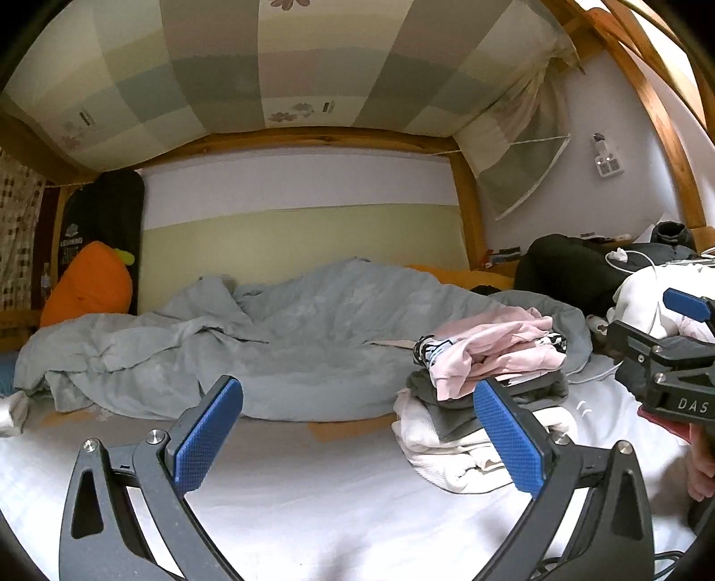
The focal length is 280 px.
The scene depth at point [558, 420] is 19.1cm.
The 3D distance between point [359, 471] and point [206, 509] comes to 16.7cm.
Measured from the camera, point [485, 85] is 65.5cm away.
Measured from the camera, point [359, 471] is 25.3cm away.
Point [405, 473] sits 23.9cm from the camera.
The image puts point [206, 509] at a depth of 17.7cm.
